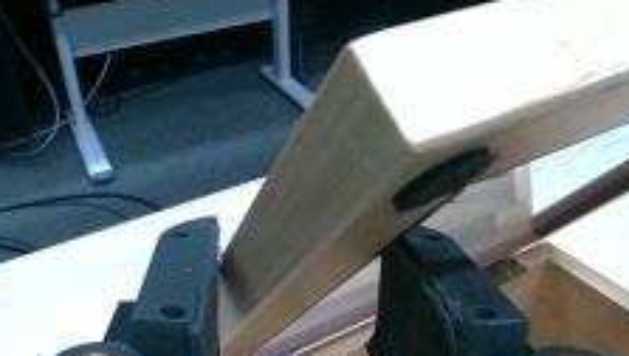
(1) I'd like the distance from the camera to the spot at pixel [542, 24]. I need it in m. Answer in JSON.
Solution: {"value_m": 0.07}
(2) Which has more distance from the camera: the spot at pixel [621, 326] or the spot at pixel [212, 190]? Answer in JSON.
Solution: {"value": "spot at pixel [212, 190]"}
(3) Could you tell me how far apart the spot at pixel [621, 326] and the spot at pixel [29, 94] really are? I need it in m. Answer in JSON.
Solution: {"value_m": 2.05}
(4) In terms of distance from the camera, by what margin does the spot at pixel [229, 38] exceed the spot at pixel [38, 326]? I need it in m. Answer in JSON.
Solution: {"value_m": 2.14}
(5) Camera-to-spot at pixel [29, 94] range? I need it in m. Answer in JSON.
Solution: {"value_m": 1.99}
